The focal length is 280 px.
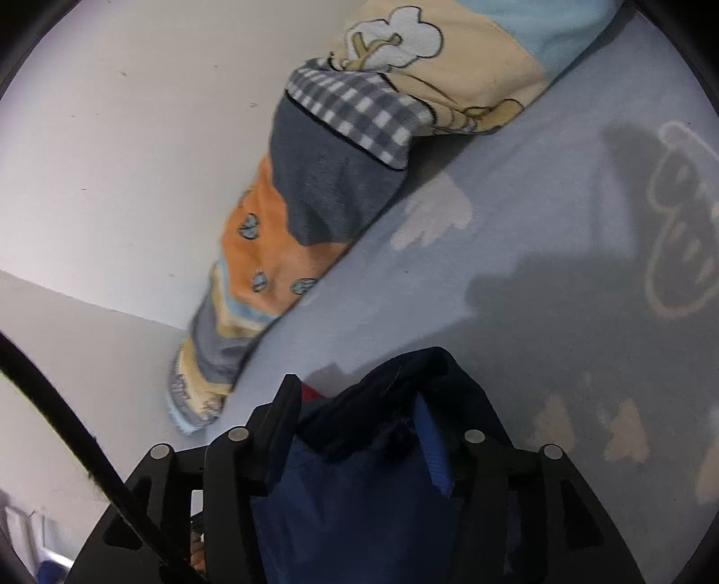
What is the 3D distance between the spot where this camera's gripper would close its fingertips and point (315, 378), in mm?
203

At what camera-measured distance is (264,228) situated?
1.032ft

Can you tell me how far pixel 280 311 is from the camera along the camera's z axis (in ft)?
1.322

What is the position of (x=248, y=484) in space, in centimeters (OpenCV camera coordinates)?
(-2.9, 4.8, 6.1)

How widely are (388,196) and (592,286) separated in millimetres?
190

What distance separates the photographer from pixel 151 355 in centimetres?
103.1

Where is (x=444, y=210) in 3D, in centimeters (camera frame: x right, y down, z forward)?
(7.6, -8.4, 21.7)

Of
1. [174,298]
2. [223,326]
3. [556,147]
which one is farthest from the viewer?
[174,298]

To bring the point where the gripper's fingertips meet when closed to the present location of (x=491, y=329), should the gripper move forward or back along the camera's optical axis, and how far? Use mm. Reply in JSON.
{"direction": "forward", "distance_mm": 29}

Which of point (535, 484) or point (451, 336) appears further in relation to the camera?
point (451, 336)

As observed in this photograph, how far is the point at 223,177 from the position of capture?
71.6cm

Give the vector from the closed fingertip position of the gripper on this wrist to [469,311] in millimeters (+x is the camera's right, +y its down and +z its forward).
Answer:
(76, -35, 46)

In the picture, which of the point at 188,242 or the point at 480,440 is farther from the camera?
the point at 188,242

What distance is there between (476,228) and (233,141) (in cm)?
75.9

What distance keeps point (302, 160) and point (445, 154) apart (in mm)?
136

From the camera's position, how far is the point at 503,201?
6.59 inches

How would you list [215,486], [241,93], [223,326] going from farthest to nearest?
[241,93]
[223,326]
[215,486]

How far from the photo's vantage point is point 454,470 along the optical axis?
6.5 cm

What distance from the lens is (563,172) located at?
0.126 m

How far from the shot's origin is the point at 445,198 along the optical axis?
219mm

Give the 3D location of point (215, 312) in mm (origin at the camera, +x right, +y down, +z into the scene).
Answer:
(-241, 5, 435)

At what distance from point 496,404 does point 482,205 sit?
142 millimetres

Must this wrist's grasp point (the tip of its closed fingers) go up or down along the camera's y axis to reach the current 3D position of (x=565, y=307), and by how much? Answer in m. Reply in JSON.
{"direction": "up", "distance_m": 0.037}

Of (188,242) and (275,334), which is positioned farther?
(188,242)

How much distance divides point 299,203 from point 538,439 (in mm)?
272

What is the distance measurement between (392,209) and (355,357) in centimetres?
15.7

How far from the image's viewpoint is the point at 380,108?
0.522ft
